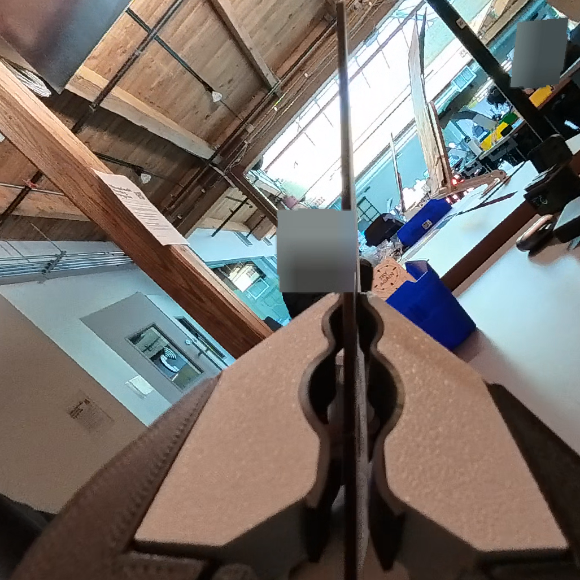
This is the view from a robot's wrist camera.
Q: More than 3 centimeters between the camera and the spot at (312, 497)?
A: yes
